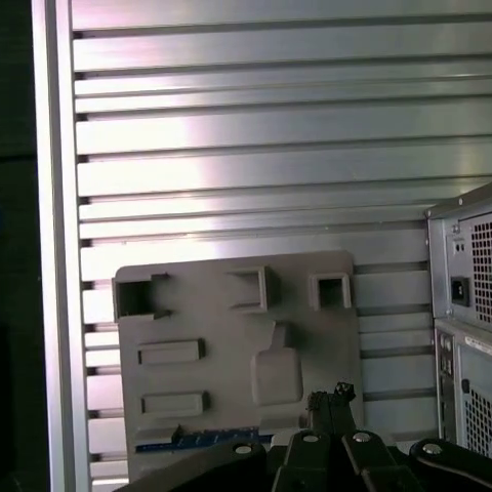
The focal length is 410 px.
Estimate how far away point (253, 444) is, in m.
0.112
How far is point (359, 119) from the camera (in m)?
0.386
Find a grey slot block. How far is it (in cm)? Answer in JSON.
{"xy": [289, 351], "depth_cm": 23.8}
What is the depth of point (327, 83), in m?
0.386
